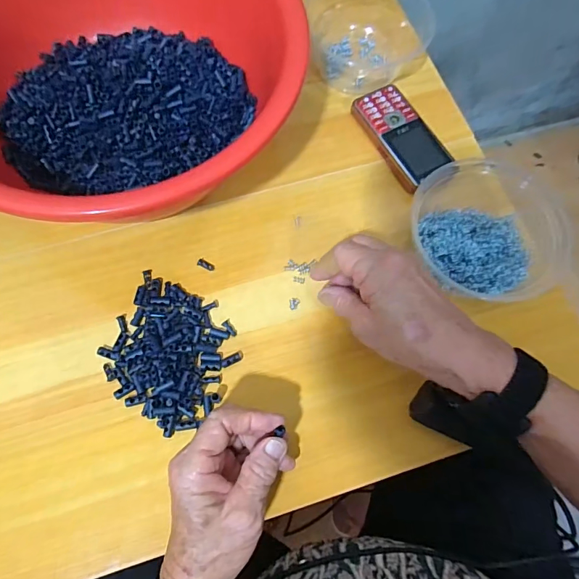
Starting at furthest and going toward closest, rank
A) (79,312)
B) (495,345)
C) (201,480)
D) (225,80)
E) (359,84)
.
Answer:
(359,84), (225,80), (79,312), (495,345), (201,480)

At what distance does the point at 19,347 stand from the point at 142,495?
0.601 ft

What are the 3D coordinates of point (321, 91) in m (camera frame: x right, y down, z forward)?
(0.034, -0.228, 0.497)

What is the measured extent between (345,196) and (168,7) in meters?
0.291

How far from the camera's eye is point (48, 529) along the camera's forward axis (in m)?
0.321

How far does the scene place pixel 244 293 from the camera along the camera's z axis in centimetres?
40.2

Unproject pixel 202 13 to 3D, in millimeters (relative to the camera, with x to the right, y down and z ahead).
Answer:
(-98, -300, 462)

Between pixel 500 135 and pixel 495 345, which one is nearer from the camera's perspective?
pixel 495 345

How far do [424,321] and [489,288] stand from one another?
0.135 meters

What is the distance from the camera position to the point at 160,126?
424 millimetres

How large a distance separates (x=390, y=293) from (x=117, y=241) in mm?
280

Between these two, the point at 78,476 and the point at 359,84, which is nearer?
the point at 78,476

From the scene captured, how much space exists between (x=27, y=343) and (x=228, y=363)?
197mm

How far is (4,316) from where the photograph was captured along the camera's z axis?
38.0cm

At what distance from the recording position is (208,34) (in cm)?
47.4

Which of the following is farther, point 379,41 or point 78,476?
point 379,41

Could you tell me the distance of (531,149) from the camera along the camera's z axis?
1167mm

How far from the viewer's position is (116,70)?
0.423m

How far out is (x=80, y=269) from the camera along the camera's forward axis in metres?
0.408

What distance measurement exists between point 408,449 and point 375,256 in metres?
0.174

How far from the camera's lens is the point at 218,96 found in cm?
44.2

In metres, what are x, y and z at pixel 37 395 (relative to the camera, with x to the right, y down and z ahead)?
(-0.231, 0.097, 0.355)

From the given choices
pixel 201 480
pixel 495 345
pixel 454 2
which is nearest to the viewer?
pixel 201 480
